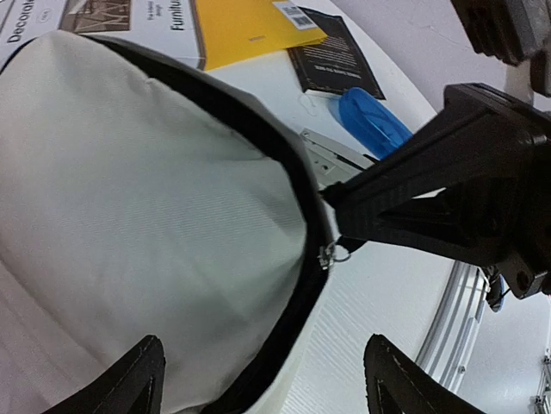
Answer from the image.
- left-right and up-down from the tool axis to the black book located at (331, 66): right: 0.092 m, up: 0.096 m
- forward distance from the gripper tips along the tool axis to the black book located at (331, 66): 0.380 m
